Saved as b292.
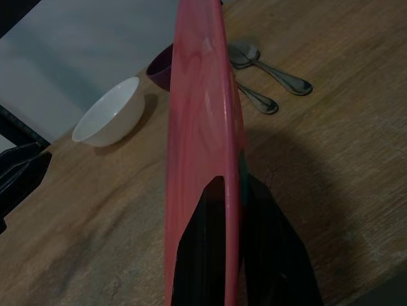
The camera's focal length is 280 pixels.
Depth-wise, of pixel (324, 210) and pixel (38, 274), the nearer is pixel (324, 210).
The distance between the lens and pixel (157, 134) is 0.397m.
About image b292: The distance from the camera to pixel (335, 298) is 0.144m.
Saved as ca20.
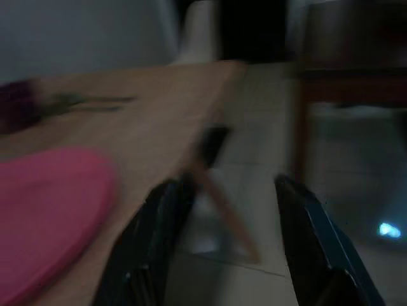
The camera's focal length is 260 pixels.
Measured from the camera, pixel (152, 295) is 0.067m away.
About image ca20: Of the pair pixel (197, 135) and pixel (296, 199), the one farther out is pixel (197, 135).
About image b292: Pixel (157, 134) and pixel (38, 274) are 0.228m apart.
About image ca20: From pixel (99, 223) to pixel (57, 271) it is 0.052m.
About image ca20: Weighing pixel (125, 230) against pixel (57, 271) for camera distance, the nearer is pixel (125, 230).
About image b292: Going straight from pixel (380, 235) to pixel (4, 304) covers 0.403m.
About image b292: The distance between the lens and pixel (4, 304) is 0.333m.
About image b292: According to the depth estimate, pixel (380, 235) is 0.151m from the camera.
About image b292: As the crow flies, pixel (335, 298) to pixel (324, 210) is 0.052m.
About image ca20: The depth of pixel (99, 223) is 0.250m.
